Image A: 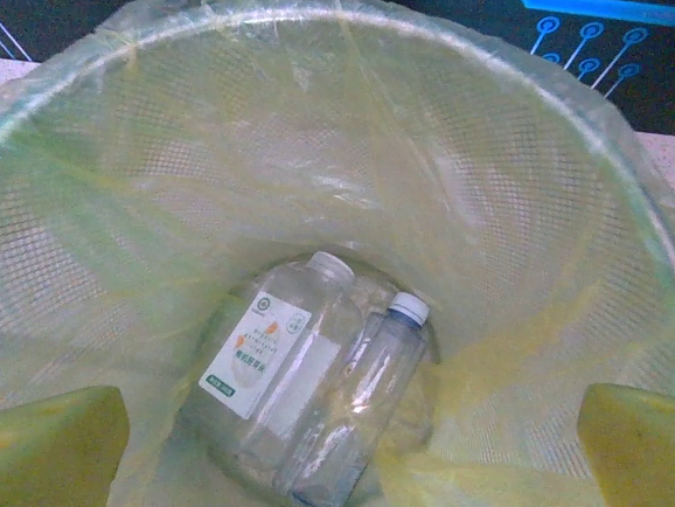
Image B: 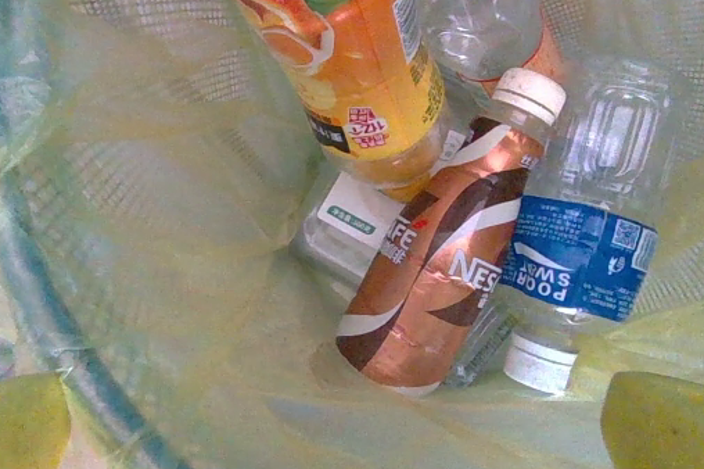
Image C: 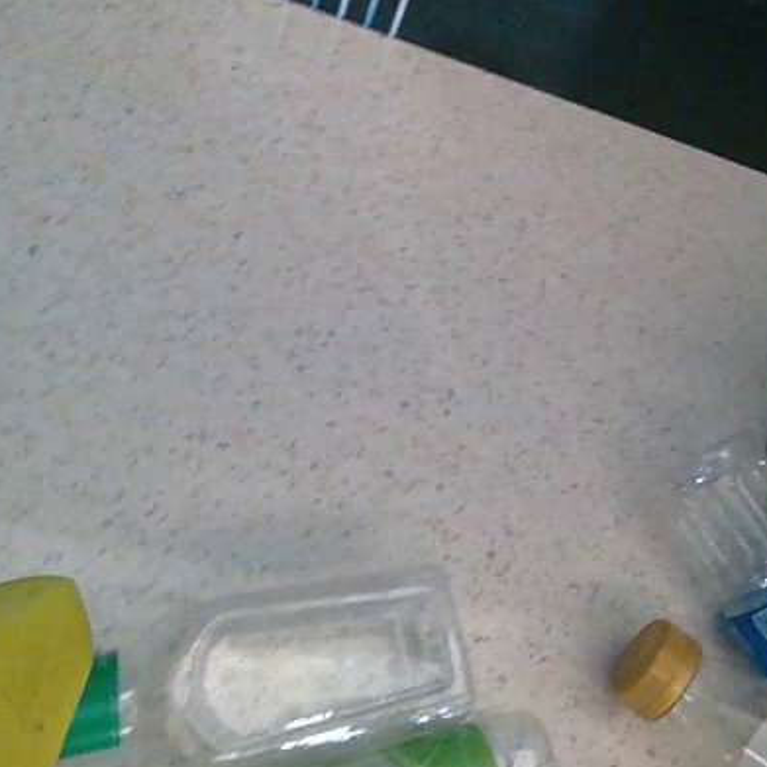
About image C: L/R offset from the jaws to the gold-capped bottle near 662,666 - 0.083 metres right.
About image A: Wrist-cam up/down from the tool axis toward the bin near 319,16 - Up.
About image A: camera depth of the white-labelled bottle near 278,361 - 0.335 metres.
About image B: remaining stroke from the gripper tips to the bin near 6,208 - 0.017 metres.
